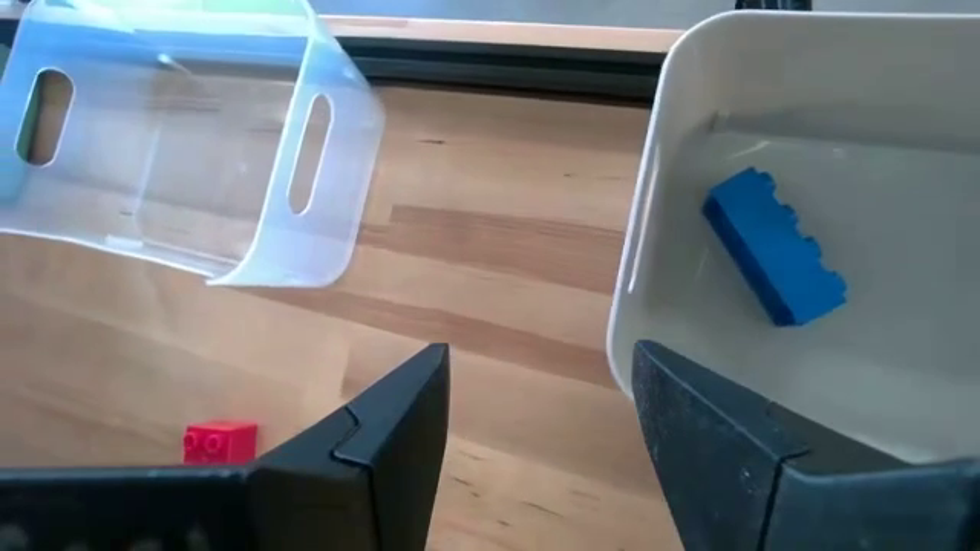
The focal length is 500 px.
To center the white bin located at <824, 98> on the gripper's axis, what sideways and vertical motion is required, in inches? right 4.7 inches; up 2.1 inches
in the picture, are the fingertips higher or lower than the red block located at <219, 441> higher
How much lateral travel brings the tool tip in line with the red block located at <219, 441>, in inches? left 6.5 inches
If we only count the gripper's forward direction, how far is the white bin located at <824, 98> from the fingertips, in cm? 11.4 centimetres
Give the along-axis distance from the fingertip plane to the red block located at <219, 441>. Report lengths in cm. 12.6 centimetres
